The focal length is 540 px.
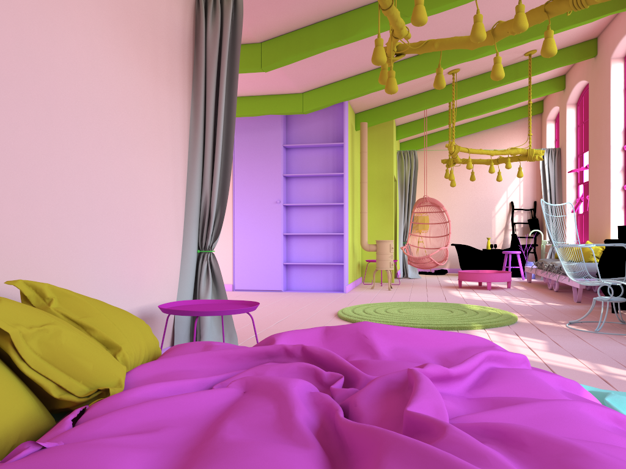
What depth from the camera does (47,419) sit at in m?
1.61

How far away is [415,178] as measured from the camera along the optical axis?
1174 centimetres

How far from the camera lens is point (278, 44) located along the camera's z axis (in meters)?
5.71

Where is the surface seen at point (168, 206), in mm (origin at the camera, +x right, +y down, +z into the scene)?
(-986, -236, 3696)

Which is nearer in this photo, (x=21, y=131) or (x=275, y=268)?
(x=21, y=131)

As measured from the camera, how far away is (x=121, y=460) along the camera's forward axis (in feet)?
3.55

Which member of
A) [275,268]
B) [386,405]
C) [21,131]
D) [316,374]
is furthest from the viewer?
[275,268]

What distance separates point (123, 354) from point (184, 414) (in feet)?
2.12

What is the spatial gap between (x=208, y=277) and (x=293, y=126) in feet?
17.4

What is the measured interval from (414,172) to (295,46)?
6559mm

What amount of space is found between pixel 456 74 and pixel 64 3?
710 centimetres

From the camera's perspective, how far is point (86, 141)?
9.18ft

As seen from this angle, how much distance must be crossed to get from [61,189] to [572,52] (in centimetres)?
882

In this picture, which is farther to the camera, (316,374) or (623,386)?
(623,386)

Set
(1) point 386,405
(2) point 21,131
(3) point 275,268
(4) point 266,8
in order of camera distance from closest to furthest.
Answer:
(1) point 386,405, (2) point 21,131, (4) point 266,8, (3) point 275,268

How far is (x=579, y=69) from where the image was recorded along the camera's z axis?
986 cm

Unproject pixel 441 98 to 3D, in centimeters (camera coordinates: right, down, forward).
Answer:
(221, -245, 932)

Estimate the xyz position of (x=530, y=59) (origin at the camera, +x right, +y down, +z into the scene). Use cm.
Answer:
(348, -290, 866)

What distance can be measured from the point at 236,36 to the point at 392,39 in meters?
1.19

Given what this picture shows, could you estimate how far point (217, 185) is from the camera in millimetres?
3984

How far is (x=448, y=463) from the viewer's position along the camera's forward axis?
3.18 ft

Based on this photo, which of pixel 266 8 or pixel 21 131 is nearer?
pixel 21 131

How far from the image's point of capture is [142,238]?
11.0 feet
